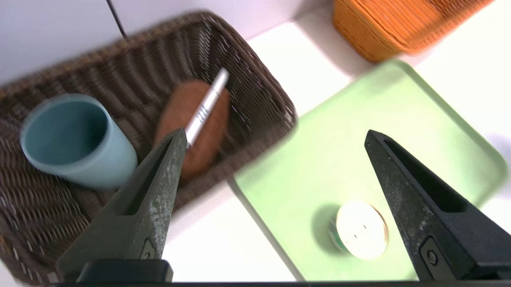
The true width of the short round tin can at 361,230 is 7.1 centimeters.
